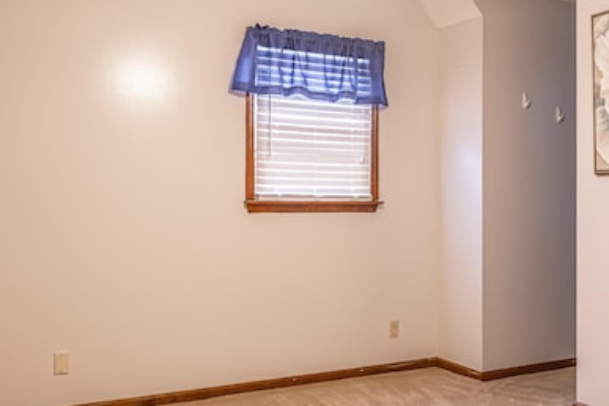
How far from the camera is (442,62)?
4.59 meters

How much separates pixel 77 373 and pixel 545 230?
308cm

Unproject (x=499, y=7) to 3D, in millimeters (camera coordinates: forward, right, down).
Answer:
(4290, 1260, -1264)

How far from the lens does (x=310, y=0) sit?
4.15 metres

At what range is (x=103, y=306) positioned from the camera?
355cm

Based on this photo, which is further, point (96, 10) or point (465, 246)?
point (465, 246)

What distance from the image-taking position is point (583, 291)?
3.58 meters

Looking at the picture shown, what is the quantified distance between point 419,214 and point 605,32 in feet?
5.50

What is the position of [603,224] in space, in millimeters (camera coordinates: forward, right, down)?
(3453, 1557, 111)

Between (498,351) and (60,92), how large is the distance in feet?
10.0

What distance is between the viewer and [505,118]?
433 cm

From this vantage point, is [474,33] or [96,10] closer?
[96,10]

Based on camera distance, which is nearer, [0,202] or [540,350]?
[0,202]

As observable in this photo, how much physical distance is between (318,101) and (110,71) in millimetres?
1252

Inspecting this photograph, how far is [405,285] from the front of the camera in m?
4.51

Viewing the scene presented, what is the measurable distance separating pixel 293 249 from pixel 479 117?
4.79 ft

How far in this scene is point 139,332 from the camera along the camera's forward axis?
3.64m

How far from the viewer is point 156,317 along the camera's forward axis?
145 inches

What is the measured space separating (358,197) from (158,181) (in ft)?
4.29

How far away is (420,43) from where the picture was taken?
4.55 m

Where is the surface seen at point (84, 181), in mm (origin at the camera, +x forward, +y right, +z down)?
(3503, -1146, -111)
